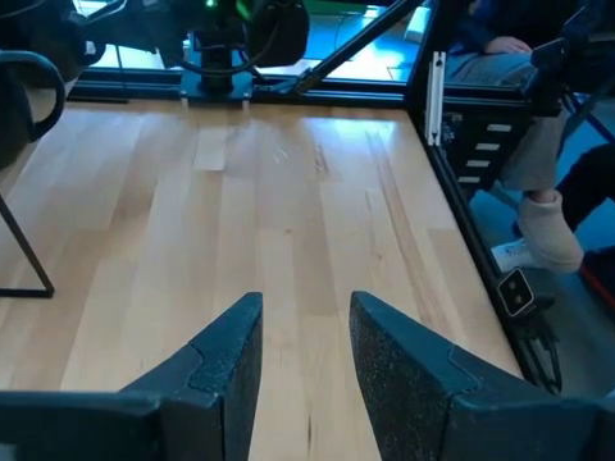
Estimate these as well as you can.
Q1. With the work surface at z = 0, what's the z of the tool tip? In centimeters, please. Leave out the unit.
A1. 31.3

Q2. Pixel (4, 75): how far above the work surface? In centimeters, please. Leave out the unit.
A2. 23.1

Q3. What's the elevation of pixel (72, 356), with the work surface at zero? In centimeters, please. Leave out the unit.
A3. 0.0

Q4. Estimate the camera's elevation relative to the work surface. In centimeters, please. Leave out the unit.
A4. 40.6

